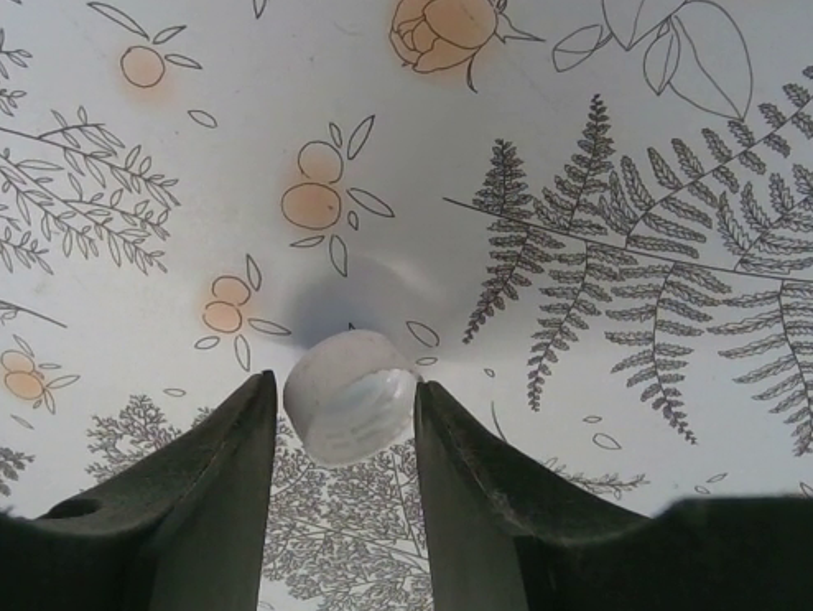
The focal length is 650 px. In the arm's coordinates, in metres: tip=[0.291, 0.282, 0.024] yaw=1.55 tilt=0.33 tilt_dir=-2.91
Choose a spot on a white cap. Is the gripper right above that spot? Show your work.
White cap: at (349, 384)
Spot straight below the gripper: (344, 390)
Gap right in the image ≈ 0.001 m
Gap up in the image ≈ 0.005 m
Image right, in the arm's axes = (cos(yaw), sin(yaw)) = (cos(1.55), sin(1.55)) = (0.021, 1.000)
Image up, in the arm's axes = (-sin(yaw), cos(yaw)) = (-1.000, 0.021)
Move = gap right * image right + gap up * image up = 0.001 * (0.021, 1.000) + 0.005 * (-1.000, 0.021) = (-0.005, 0.001) m
Target = tip + move = (0.291, 0.282) + (-0.005, 0.001) = (0.286, 0.283) m
Length of the move = sqrt((-0.005)^2 + 0.001^2) = 0.005 m
Lined up (within 0.02 m)? 0.005 < 0.02, so yes
